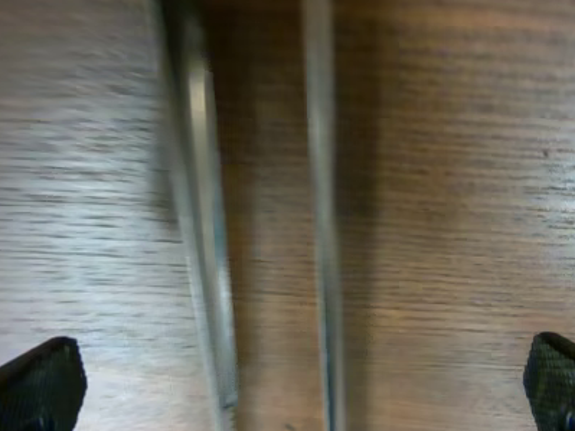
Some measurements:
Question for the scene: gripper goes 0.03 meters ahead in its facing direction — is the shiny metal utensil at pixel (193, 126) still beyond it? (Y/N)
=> N
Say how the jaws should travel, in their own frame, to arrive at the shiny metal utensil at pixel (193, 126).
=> 2.2 centimeters left, 4.3 centimeters up and 2.0 centimeters forward
